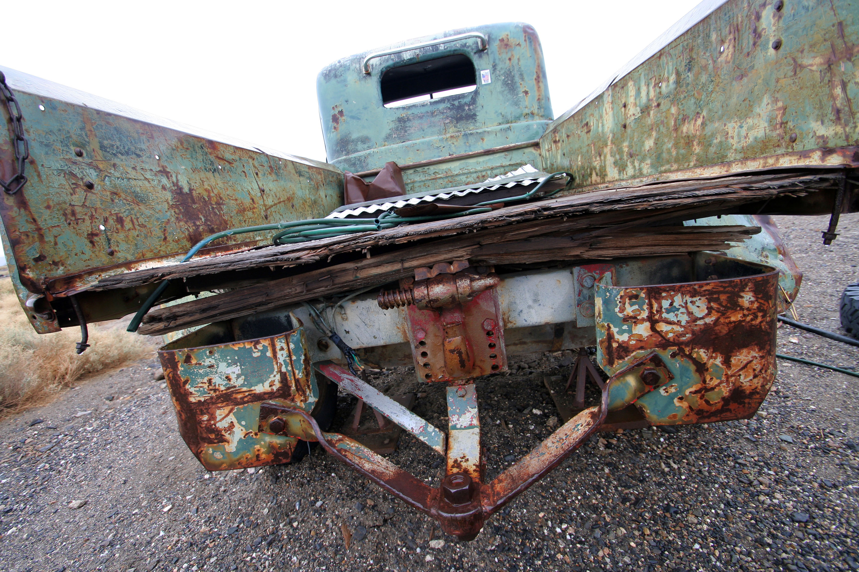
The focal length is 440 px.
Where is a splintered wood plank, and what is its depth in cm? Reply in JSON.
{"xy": [511, 220], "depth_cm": 78.6}
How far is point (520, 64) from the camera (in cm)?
191.0
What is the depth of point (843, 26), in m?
0.70
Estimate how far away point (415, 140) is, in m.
1.99
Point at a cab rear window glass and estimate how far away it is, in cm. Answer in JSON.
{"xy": [428, 80], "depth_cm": 261.2}
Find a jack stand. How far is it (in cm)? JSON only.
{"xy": [580, 377], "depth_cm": 131.7}
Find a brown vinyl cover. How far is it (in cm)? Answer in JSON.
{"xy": [376, 187], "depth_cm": 177.7}
